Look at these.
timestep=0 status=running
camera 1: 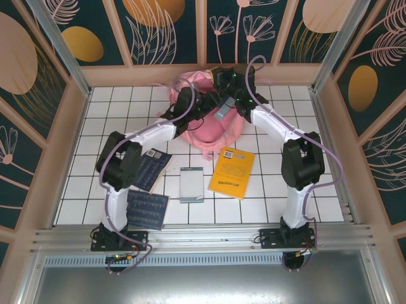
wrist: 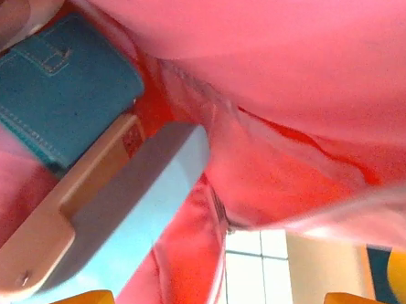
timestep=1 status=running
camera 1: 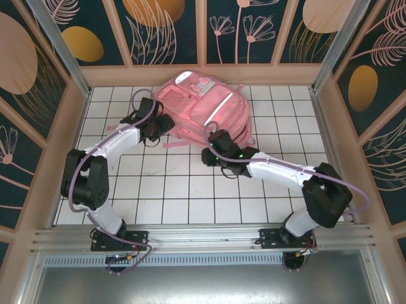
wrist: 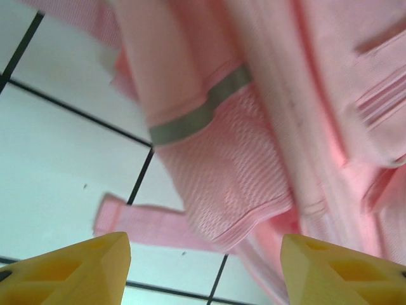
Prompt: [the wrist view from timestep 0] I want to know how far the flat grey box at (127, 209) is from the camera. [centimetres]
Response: 18.9

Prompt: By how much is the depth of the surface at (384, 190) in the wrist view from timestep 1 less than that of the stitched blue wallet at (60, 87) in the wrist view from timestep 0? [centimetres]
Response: 8.4

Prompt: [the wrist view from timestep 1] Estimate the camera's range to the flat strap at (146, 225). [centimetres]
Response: 18.9

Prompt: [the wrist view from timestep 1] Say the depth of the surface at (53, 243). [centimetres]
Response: 16.1

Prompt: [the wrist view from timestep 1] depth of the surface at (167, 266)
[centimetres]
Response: 19.8

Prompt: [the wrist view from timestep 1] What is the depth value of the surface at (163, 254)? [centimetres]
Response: 19.7

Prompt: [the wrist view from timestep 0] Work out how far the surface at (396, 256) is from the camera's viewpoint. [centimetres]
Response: 56.0

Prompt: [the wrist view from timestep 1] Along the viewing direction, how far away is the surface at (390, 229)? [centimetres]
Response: 14.0

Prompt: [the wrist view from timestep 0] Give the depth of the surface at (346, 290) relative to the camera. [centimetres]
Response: 58.3

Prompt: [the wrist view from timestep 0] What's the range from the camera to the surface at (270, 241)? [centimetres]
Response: 53.9

